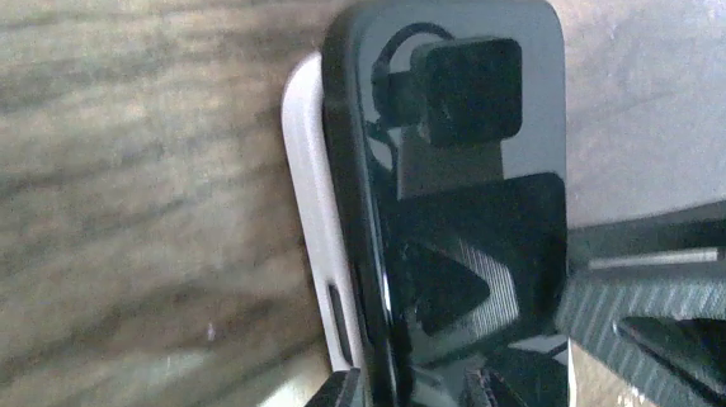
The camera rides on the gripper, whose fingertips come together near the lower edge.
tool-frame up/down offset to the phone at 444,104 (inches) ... 2 up
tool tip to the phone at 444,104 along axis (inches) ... 1
